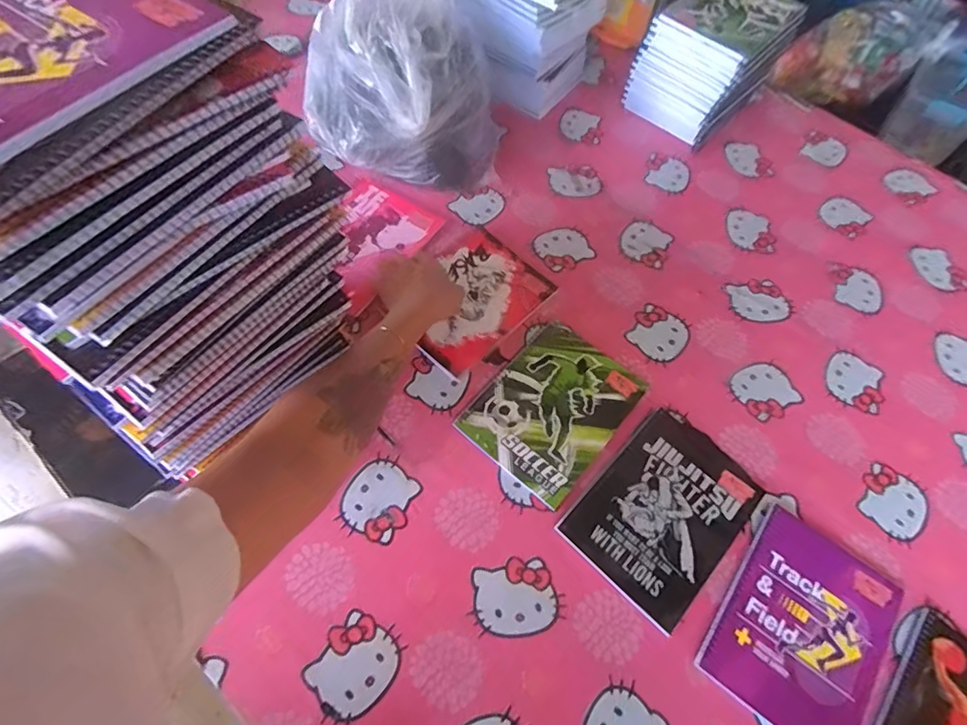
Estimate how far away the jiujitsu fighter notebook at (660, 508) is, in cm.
57.4
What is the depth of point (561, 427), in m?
0.621
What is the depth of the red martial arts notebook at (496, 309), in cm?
70.0
